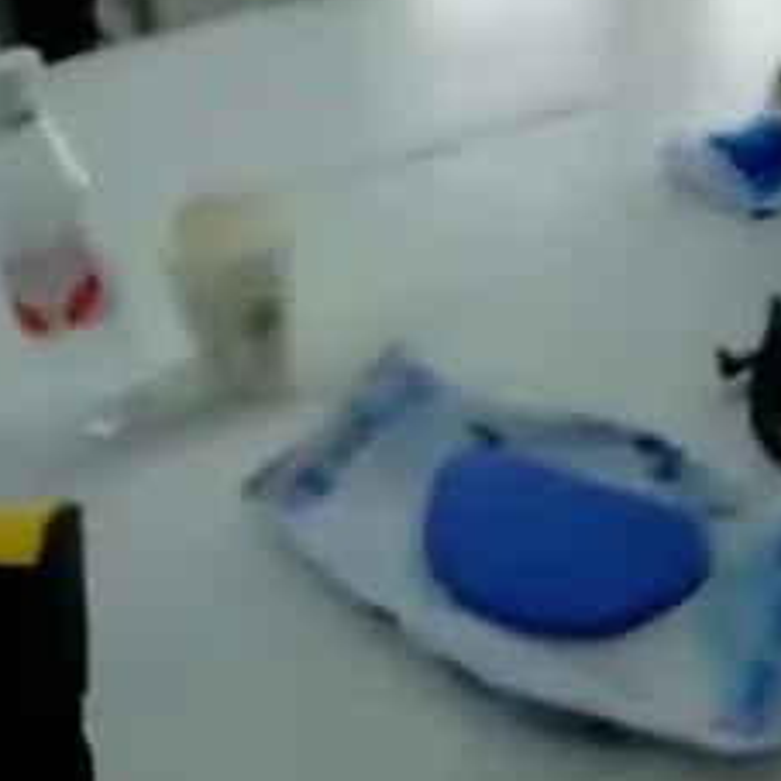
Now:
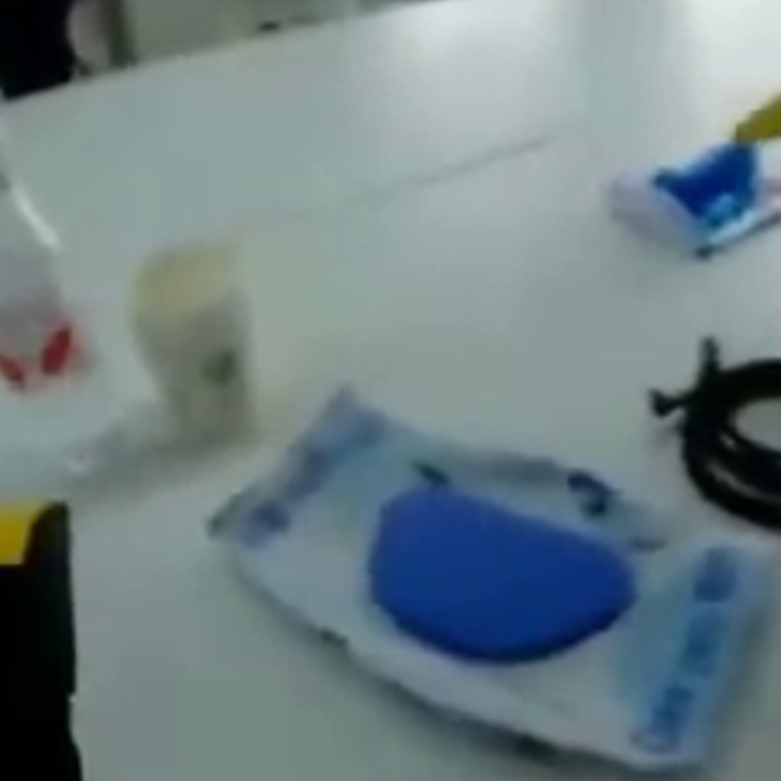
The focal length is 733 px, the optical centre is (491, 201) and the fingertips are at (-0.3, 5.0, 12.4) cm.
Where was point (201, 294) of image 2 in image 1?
[240, 242]
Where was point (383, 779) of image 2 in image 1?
[426, 763]
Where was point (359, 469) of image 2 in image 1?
[409, 430]
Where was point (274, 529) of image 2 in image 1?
[317, 494]
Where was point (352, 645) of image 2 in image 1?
[404, 620]
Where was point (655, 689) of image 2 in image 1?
[742, 667]
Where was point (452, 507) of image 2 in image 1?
[511, 470]
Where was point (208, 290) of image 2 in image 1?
[247, 239]
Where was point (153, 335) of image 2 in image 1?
[188, 283]
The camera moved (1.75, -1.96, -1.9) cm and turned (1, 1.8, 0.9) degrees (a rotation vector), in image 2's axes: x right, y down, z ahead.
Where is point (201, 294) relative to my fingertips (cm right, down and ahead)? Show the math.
Match in image 1: (240, 242)
Lens distortion: too large to triangulate
Depth by eye ~ 32.4 cm
Right of the camera ~ -13.7 cm
Down from the camera ~ 4.4 cm
From the fingertips = (right, down, depth) - fingertips = (-13.7, 4.4, 32.4) - (-0.3, 5.0, 12.4) = (-13.4, -0.6, 20.0) cm
If I closed now, would that point be between the fingertips? no
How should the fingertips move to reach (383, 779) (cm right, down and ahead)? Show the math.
Match in image 1: (426, 763)
Lens distortion: too large to triangulate
Depth by eye ~ 18.8 cm
Right of the camera ~ -3.6 cm
Down from the camera ~ 19.5 cm
From the fingertips = (right, down, depth) - fingertips = (-3.6, 19.5, 18.8) - (-0.3, 5.0, 12.4) = (-3.3, 14.5, 6.4) cm
If I closed now, would that point be between the fingertips? no
